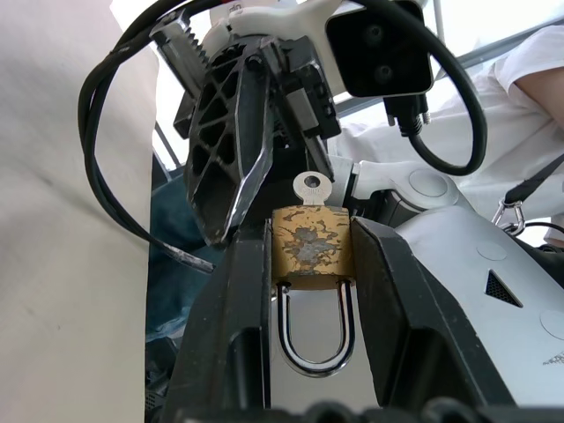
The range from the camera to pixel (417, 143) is 178 millimetres.
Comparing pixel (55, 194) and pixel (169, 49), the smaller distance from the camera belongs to pixel (169, 49).
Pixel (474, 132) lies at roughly 143 millimetres from the camera.
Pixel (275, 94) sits 131 millimetres from the camera.
